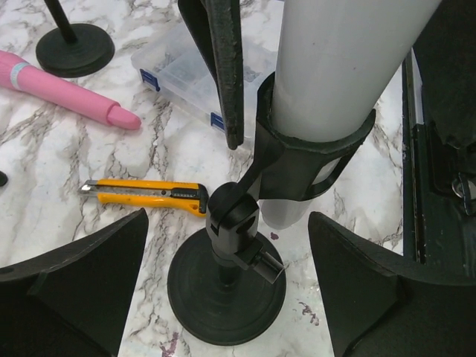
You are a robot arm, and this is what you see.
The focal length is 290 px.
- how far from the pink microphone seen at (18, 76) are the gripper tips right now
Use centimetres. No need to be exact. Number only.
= 38
